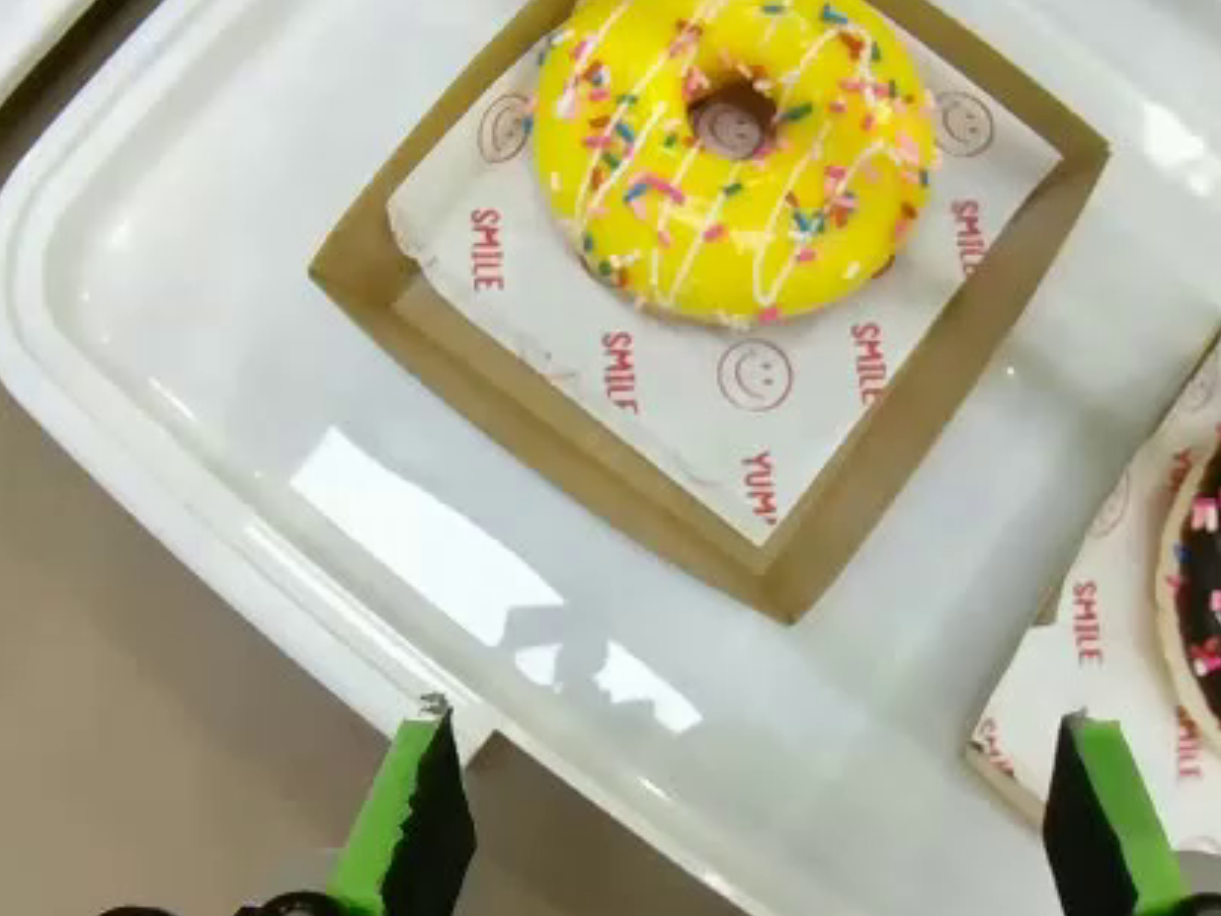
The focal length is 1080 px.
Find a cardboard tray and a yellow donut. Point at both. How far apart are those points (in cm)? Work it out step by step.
Cardboard tray: at (380, 286), depth ≈ 23.6 cm
Yellow donut: at (709, 235), depth ≈ 22.5 cm
Difference in the image plane ≈ 7.5 cm
Depth difference = 23.6 − 22.5 = 1.1 cm
Straight-line distance = √(difference in the image plane² + depth difference²) = √(7.5² + 1.1²) = 7.6 cm
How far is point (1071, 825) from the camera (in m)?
0.122
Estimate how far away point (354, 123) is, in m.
0.251
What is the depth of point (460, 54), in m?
0.258
